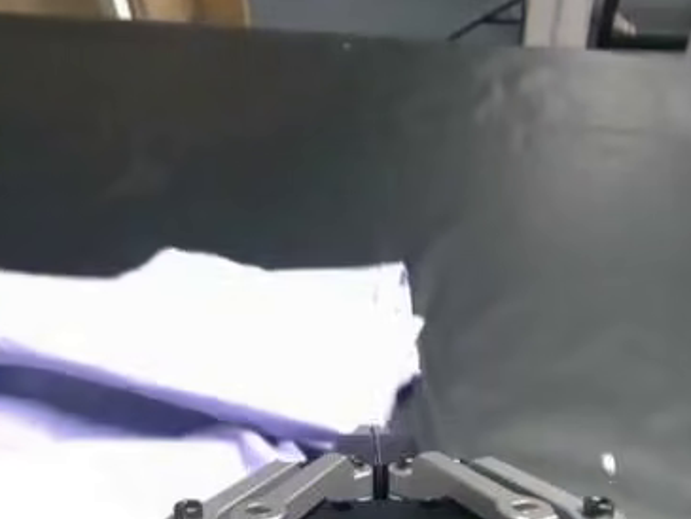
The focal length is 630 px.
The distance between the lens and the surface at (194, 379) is 271mm.
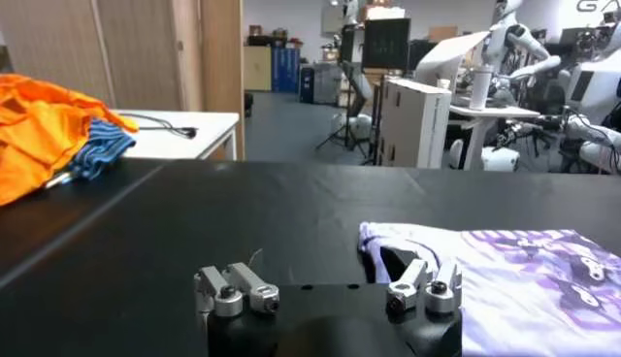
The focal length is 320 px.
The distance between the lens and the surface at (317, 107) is 5884mm.
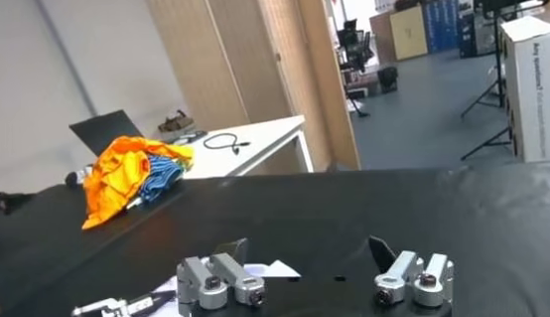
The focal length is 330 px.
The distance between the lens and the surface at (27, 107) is 2770mm.
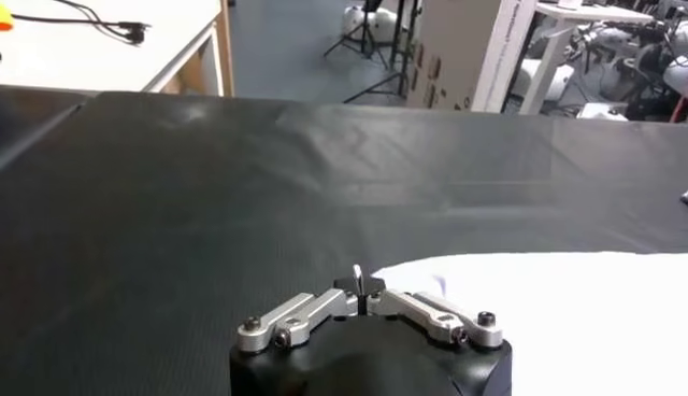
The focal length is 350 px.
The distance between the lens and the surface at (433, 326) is 160mm.
